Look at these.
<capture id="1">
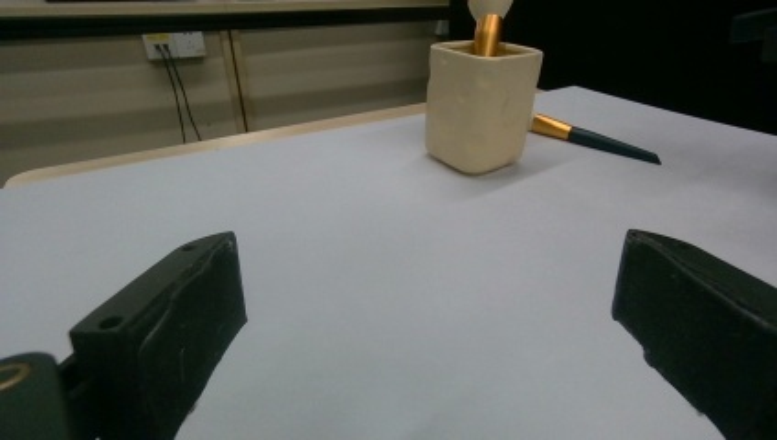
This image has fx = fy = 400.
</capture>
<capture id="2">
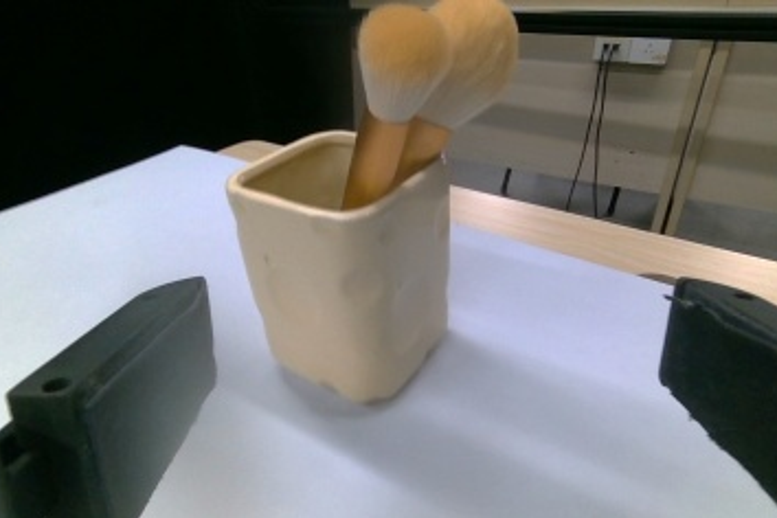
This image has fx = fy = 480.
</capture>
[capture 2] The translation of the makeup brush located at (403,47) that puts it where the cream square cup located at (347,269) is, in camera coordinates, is 0.02 meters left, 0.07 meters down and 0.04 meters forward.
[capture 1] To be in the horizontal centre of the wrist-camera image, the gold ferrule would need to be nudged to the left.
